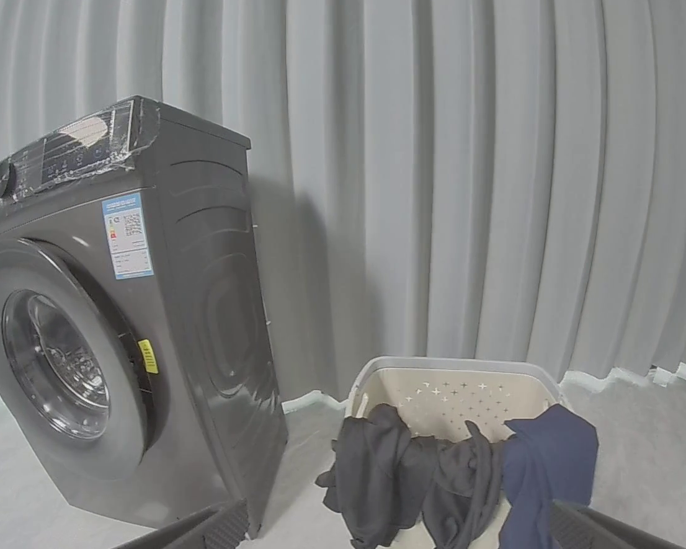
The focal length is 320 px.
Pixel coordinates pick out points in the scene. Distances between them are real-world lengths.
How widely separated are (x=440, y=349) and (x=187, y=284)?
32.41 inches

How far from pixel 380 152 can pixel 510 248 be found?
489 mm

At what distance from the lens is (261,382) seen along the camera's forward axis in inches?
29.11

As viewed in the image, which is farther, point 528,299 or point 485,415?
point 528,299

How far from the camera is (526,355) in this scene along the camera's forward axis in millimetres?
1034

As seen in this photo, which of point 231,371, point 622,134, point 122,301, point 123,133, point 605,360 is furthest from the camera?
point 605,360

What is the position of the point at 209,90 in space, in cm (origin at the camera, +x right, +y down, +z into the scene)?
(-40.0, -55.6, 90.6)

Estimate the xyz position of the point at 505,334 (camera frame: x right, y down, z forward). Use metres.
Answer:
(0.544, 0.187, 0.985)

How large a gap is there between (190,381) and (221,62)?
3.025 feet

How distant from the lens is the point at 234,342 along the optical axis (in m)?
0.625

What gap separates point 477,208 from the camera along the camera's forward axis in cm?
89.2

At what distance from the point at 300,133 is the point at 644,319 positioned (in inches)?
55.14

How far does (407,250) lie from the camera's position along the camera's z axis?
92.9cm

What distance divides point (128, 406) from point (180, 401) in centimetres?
8.1

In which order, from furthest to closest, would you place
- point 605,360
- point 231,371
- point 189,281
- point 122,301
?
point 605,360
point 231,371
point 189,281
point 122,301

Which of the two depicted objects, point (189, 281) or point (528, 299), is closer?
point (189, 281)

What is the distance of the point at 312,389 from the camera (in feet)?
3.661

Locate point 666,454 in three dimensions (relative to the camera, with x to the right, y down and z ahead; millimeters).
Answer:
(968, 496, 569)

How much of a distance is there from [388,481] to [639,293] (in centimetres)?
122.9

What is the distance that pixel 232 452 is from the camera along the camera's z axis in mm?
541

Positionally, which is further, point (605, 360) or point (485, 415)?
point (605, 360)

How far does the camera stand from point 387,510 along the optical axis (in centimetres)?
39.1

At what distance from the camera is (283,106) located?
92.3cm
